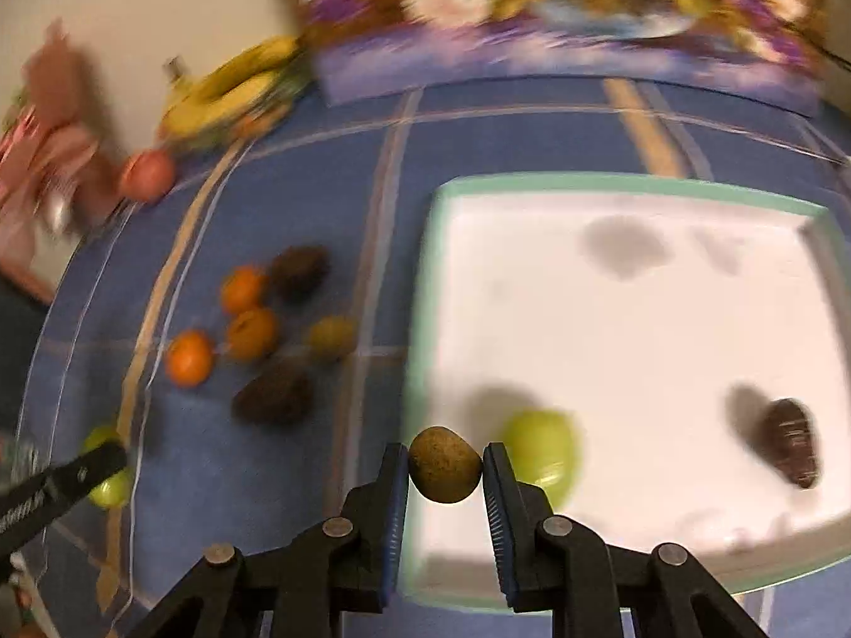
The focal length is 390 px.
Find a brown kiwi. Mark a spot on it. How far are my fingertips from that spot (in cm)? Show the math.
Where the fingertips would meet: pixel (444, 461), depth ≈ 12.9 cm
Brown kiwi: pixel (444, 472), depth ≈ 11.4 cm
Forward = object depth - fingertip depth = 11.4 - 12.9 = -1.5 cm
Right of the fingertips ≈ 0.0 cm
Down from the fingertips ≈ -0.1 cm
Distance = √(forward² + right² + down²) = √((-1.5)² + 0.0² + (-0.1)²) = 1.5 cm
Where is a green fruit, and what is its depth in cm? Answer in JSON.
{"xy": [544, 449], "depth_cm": 15.3}
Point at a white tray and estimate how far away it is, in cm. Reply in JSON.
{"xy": [747, 311], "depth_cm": 18.3}
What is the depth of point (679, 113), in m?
0.255
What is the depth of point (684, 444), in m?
0.167
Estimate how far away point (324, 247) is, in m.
0.264
